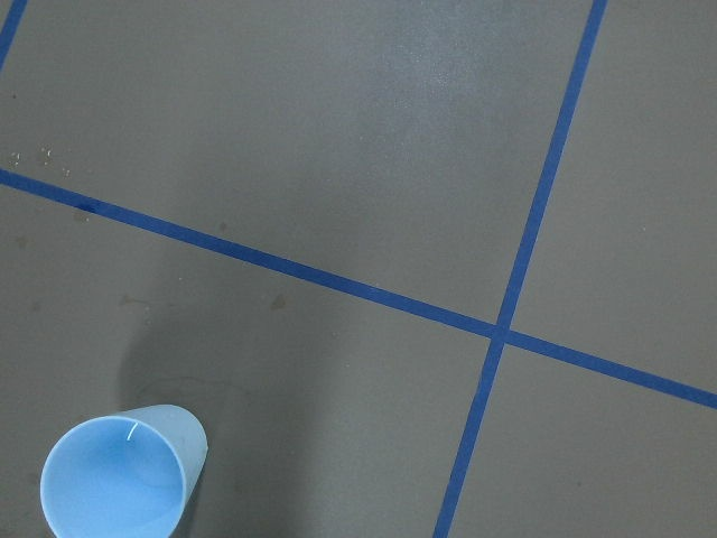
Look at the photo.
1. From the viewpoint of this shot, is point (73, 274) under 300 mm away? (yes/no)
no
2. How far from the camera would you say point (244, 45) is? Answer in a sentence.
I'd say 366 mm.
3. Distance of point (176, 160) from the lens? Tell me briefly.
Maybe 361 mm.
